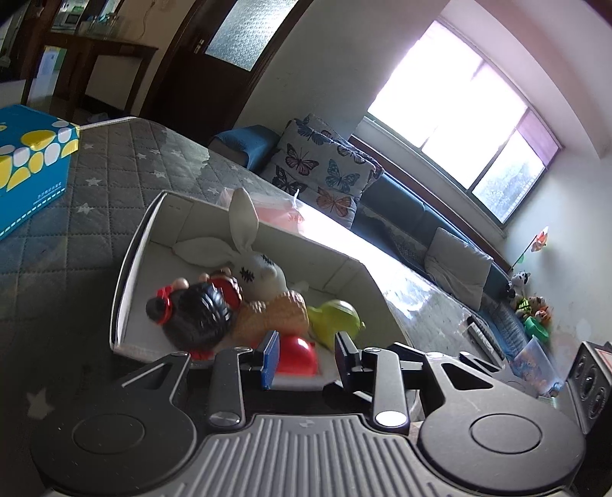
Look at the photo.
depth of the surface at (181, 123): 197 cm
estimated depth of the surface at (438, 184): 241 cm
the surface at (357, 382) depth estimate: 10 cm
nearest pick (the surface at (159, 461), the surface at (428, 187)): The surface at (159, 461)
which nearer the surface at (150, 281) vs the surface at (455, 195): The surface at (150, 281)
Distance (the surface at (159, 461), the surface at (428, 187)): 278 cm
